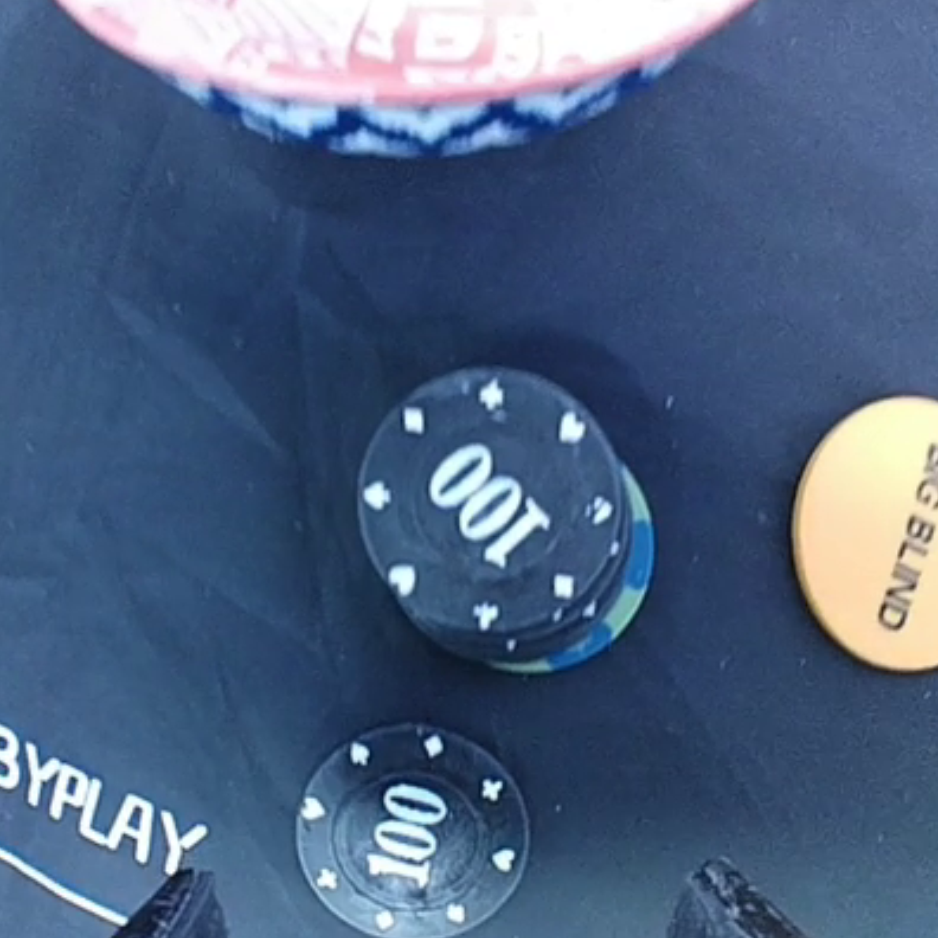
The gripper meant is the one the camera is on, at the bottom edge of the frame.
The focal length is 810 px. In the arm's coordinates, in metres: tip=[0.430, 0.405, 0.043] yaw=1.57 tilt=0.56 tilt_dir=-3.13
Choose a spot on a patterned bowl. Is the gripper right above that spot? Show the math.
Patterned bowl: pixel (358, 43)
Going straight down, the gripper lands at: (452, 836)
Gap right in the image ≈ -0.013 m
Gap up in the image ≈ 0.138 m
Image right, in the arm's axes = (cos(yaw), sin(yaw)) = (cos(1.57), sin(1.57)) = (0.001, 1.000)
Image up, in the arm's axes = (-sin(yaw), cos(yaw)) = (-1.000, 0.001)
Move = gap right × image right + gap up × image up = -0.013 × (0.001, 1.000) + 0.138 × (-1.000, 0.001) = (-0.138, -0.013) m
Target = tip + move = (0.430, 0.405) + (-0.138, -0.013) = (0.292, 0.392) m
Length of the move = √((-0.138)² + (-0.013)²) = 0.139 m
Lined up (within 0.02 m)? 0.139 ≥ 0.02, so no
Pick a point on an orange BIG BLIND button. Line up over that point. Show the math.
Orange BIG BLIND button: pixel (906, 505)
Going straight down, the gripper lands at: (452, 836)
Gap right in the image ≈ 0.081 m
Gap up in the image ≈ 0.051 m
Image right, in the arm's axes = (cos(yaw), sin(yaw)) = (cos(1.57), sin(1.57)) = (0.001, 1.000)
Image up, in the arm's axes = (-sin(yaw), cos(yaw)) = (-1.000, 0.001)
Move = gap right × image right + gap up × image up = 0.081 × (0.001, 1.000) + 0.051 × (-1.000, 0.001) = (-0.051, 0.081) m
Target = tip + move = (0.430, 0.405) + (-0.051, 0.081) = (0.379, 0.486) m
Length of the move = √((-0.051)² + 0.081²) = 0.096 m
Lined up before moving (within 0.02 m)? 0.096 ≥ 0.02, so no
